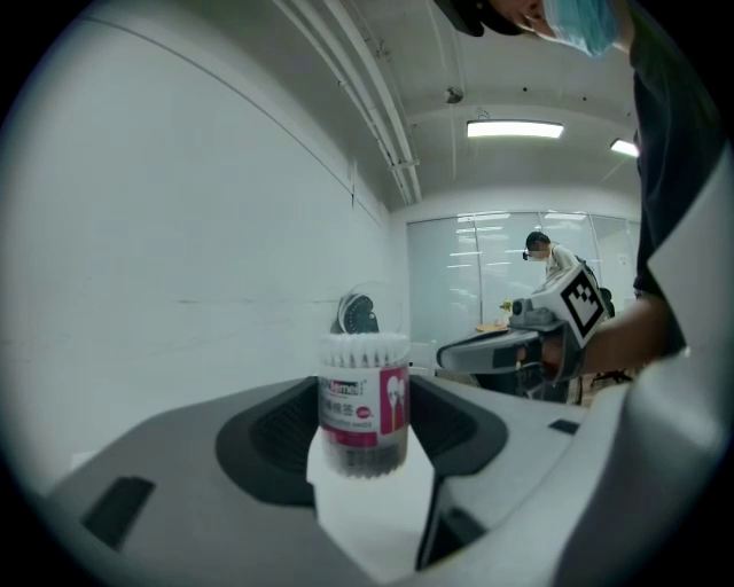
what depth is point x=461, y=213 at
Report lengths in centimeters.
232

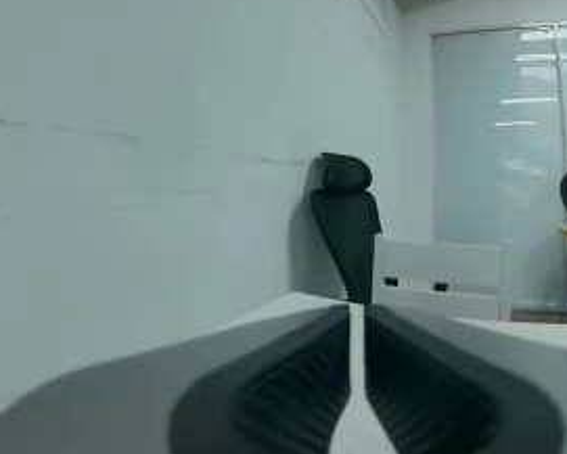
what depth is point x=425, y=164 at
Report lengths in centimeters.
233

